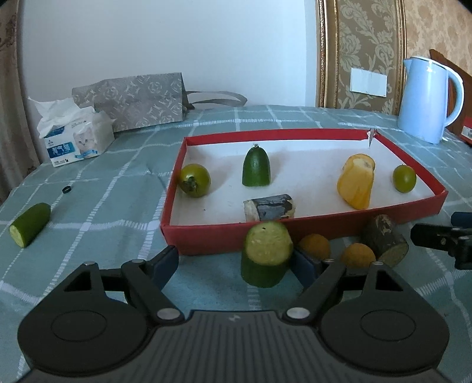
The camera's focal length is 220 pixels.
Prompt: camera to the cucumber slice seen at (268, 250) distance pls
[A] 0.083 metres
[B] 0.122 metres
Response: [B] 0.122 metres

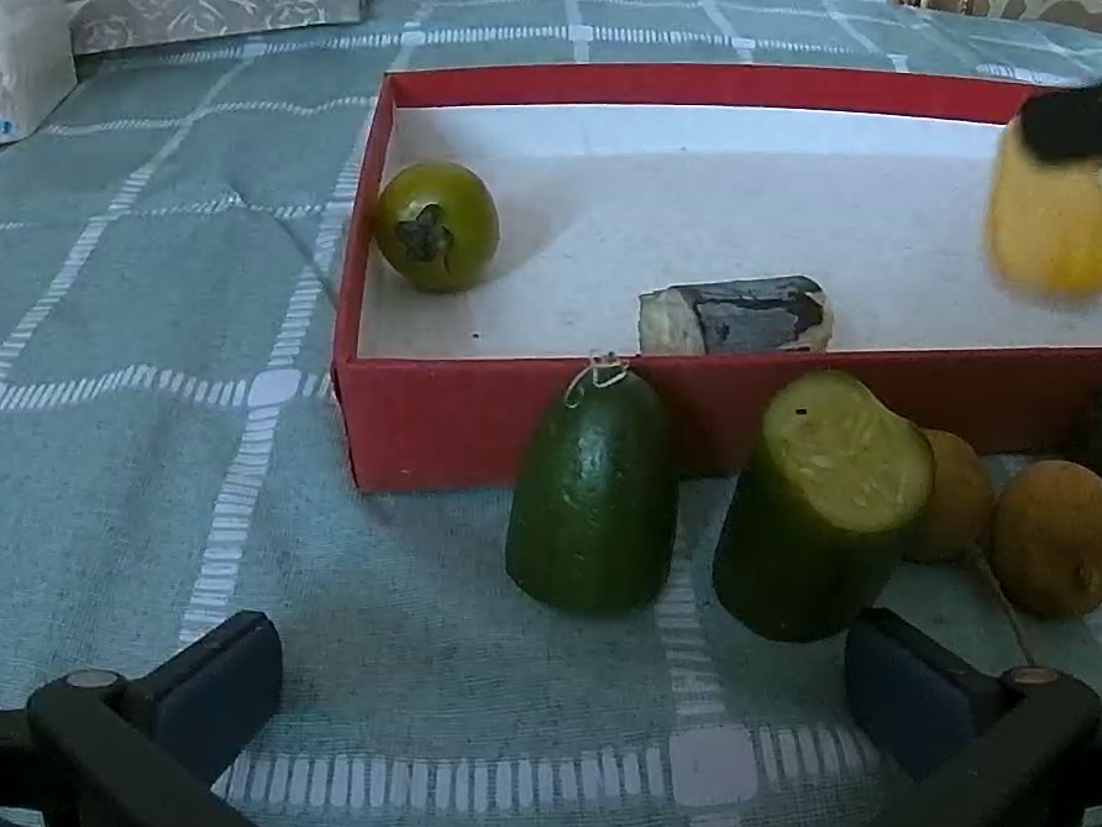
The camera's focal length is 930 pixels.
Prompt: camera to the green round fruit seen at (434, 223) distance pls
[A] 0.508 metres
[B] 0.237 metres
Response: [B] 0.237 metres

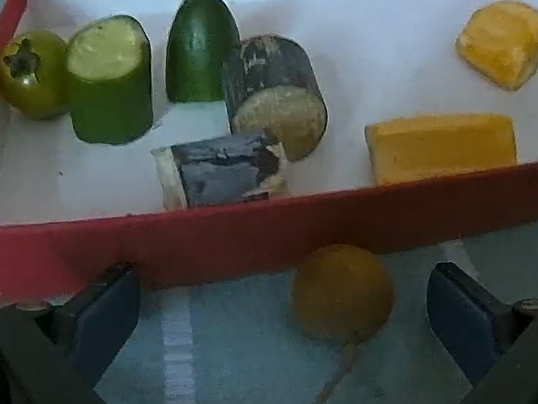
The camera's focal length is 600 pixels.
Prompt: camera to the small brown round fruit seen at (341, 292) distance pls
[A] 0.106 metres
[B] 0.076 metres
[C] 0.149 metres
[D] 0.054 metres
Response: [C] 0.149 metres

